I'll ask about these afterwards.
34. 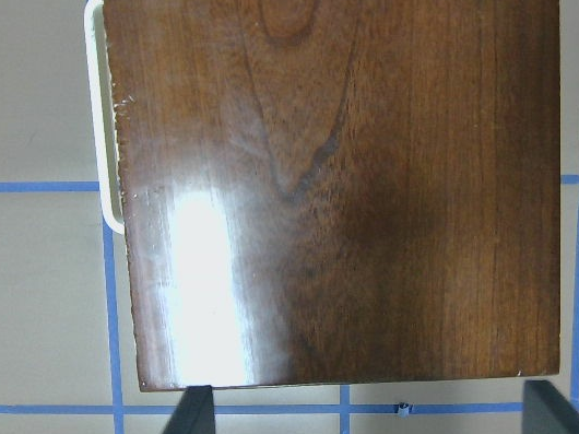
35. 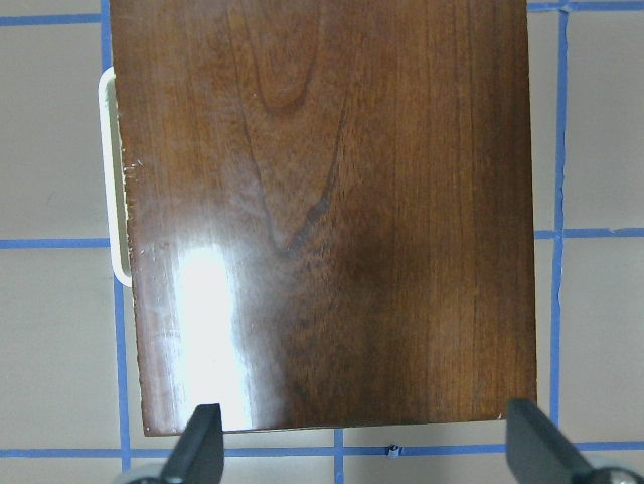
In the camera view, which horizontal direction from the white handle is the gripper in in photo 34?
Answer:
right
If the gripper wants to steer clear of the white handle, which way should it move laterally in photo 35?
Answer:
right
